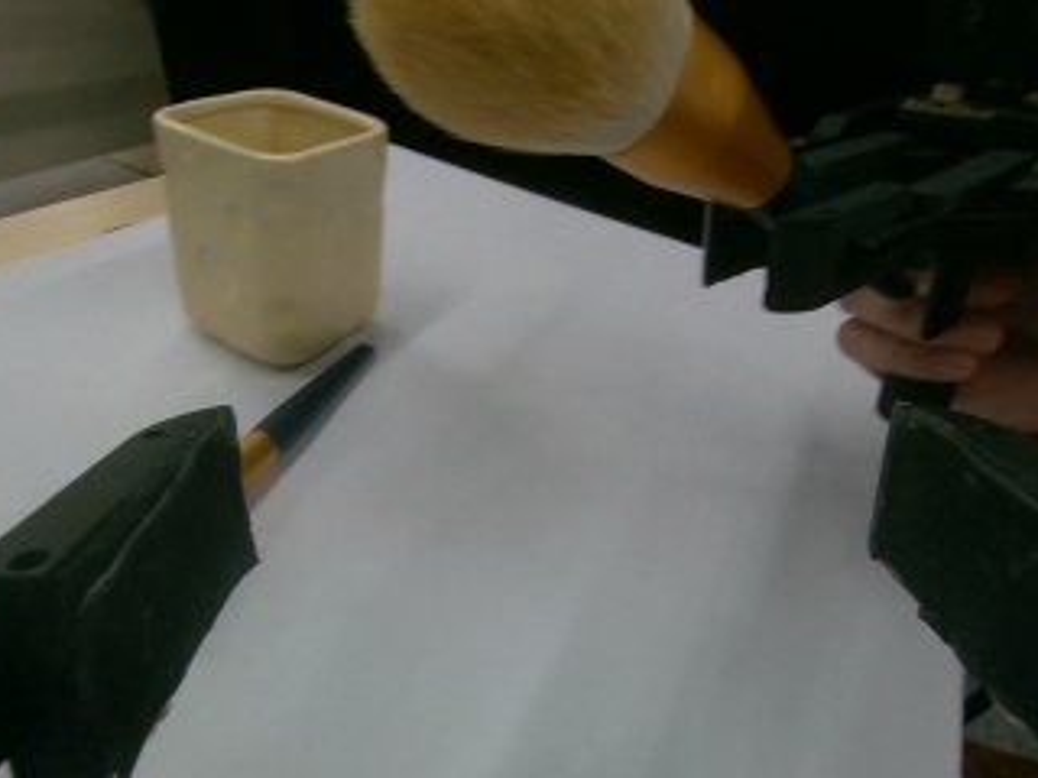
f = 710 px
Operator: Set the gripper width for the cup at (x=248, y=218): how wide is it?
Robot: 96 mm
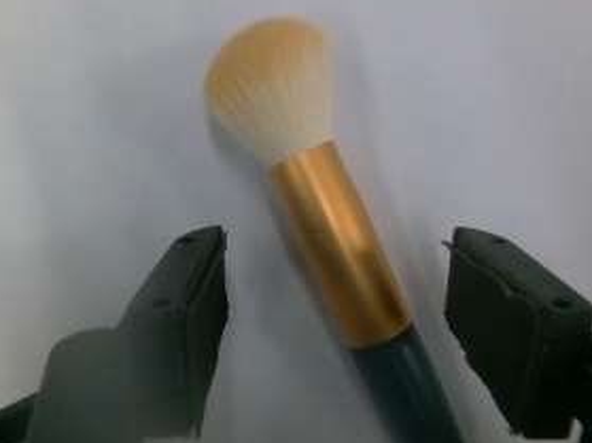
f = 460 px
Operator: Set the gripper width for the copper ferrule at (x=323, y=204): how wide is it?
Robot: 16 mm
